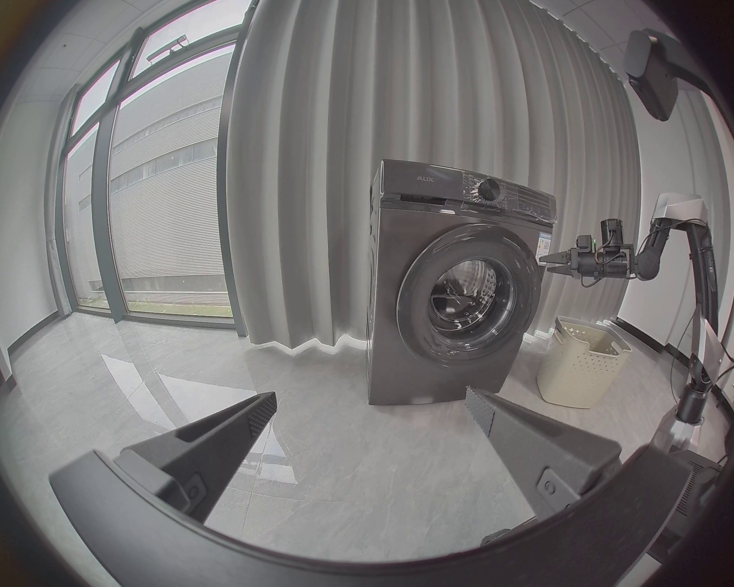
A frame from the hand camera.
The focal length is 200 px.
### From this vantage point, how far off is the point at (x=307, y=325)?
Approximately 1.065 metres.

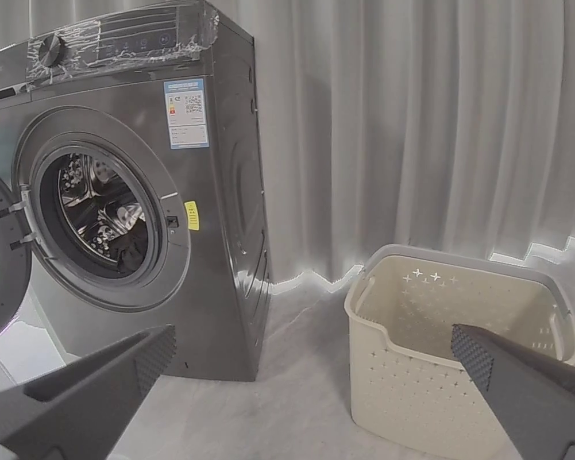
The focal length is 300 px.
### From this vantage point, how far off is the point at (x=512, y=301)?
Approximately 0.524 metres.

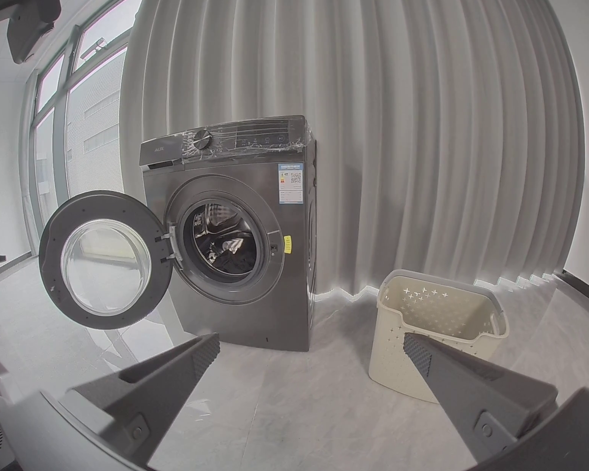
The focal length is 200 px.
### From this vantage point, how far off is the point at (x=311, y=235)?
Approximately 0.669 metres.

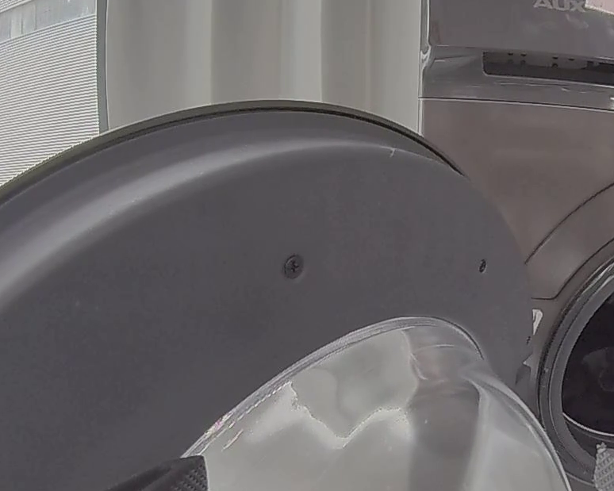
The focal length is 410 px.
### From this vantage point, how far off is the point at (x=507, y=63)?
Approximately 0.282 metres.

